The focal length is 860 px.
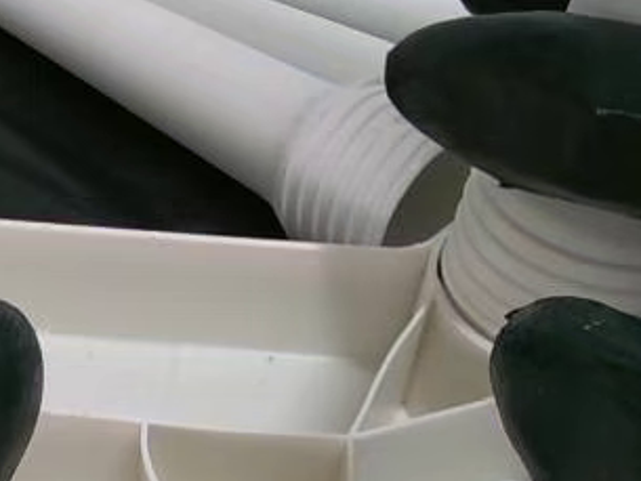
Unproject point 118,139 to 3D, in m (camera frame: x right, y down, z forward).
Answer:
(-0.065, -0.033, 0.271)

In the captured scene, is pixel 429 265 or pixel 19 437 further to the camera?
pixel 429 265

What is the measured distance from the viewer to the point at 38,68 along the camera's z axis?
0.300 meters

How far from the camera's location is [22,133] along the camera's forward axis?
10.54 inches

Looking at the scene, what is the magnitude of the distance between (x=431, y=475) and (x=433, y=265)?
0.043 m

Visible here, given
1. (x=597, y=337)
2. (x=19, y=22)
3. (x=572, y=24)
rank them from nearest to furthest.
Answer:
1. (x=597, y=337)
2. (x=572, y=24)
3. (x=19, y=22)

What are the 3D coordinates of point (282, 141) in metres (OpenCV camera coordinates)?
(-0.010, -0.025, 0.221)

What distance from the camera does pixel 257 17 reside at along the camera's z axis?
11.55 inches

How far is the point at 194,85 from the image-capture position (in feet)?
0.803

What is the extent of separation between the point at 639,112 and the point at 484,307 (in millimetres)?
56

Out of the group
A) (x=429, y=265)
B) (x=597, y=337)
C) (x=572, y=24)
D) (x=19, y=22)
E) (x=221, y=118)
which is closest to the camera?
(x=597, y=337)

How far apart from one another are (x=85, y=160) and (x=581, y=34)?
0.560ft

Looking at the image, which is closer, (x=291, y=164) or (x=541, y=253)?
(x=541, y=253)

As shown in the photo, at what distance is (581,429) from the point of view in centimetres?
8.5

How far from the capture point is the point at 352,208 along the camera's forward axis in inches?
8.08

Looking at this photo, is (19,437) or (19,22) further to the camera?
(19,22)

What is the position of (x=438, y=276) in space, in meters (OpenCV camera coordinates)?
(0.024, 0.008, 0.182)

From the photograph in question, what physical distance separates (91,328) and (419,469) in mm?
85

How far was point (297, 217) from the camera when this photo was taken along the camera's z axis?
8.45 inches

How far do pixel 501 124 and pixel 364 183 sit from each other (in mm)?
70

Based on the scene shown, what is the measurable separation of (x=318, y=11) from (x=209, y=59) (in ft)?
0.283

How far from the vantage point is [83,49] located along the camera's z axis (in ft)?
0.904

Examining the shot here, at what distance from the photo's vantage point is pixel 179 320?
0.200 meters
